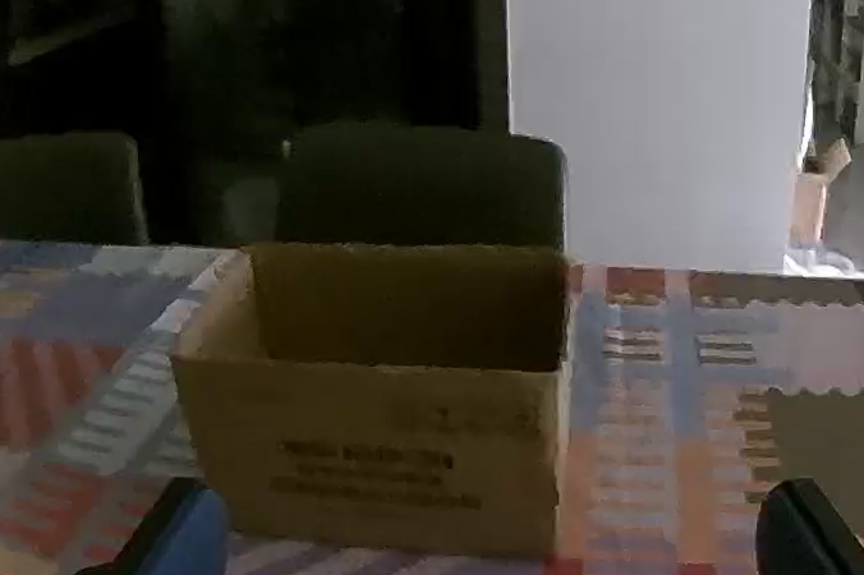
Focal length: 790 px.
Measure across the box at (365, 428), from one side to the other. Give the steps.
Physical span ≈ 20.4 cm
Opposite edges: (360, 546), (375, 247)
Span in the image = √((375 − 360)² + (546 − 247)²) = 299 px
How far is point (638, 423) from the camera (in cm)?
60.1
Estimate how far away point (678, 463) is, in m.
0.556
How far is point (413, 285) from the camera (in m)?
0.552
